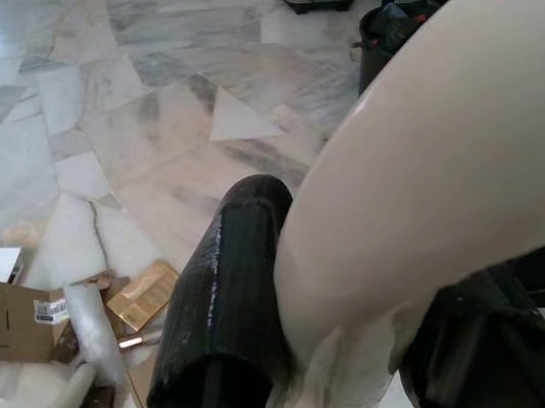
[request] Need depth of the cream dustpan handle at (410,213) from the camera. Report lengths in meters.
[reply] 0.072 m
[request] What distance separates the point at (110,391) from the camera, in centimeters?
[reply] 73.5 cm
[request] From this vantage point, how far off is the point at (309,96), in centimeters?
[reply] 126.2 cm
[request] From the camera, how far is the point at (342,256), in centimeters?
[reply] 8.2 cm
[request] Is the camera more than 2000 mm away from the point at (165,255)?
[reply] nope
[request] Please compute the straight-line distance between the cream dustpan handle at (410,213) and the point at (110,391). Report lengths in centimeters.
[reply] 80.0 cm
